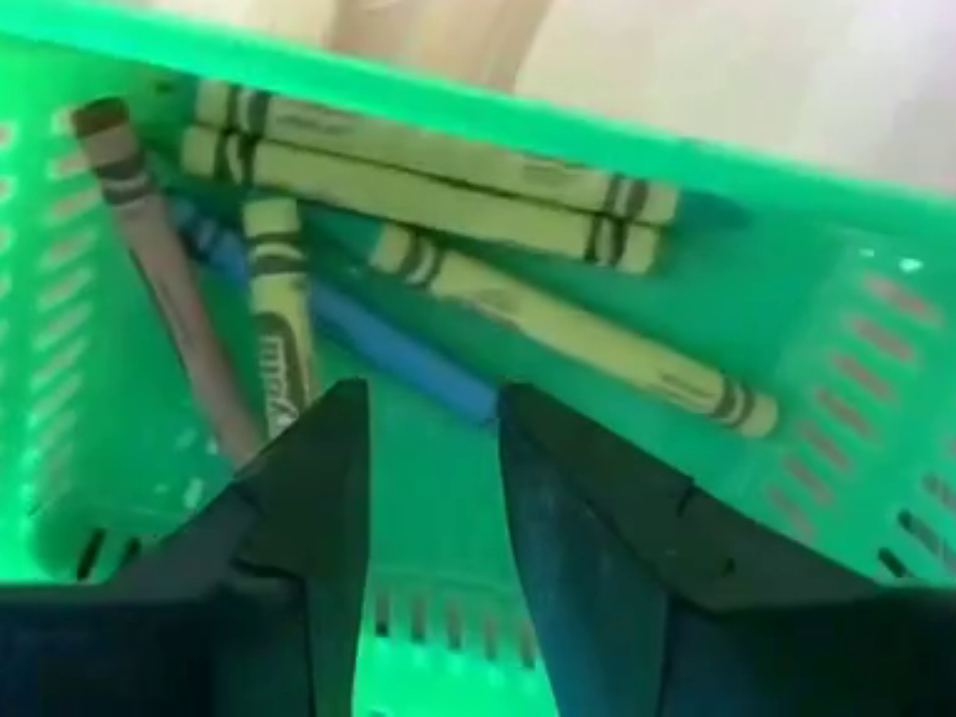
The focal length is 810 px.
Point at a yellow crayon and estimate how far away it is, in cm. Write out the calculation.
Position in the image: (496, 173)
Edges: (197, 99), (675, 209)
Apparent size = √((675 − 197)² + (209 − 99)²) = 490 px
Real size ≈ 7.8 cm
Depth = focal length × real size ÷ apparent size = 810 × 7.8 ÷ 490 = 12.9 cm
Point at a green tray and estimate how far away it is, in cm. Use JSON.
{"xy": [934, 319], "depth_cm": 11.9}
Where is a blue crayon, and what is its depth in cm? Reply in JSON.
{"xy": [431, 372], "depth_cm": 13.9}
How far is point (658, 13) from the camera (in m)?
0.128
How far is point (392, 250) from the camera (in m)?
0.132
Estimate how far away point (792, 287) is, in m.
0.138
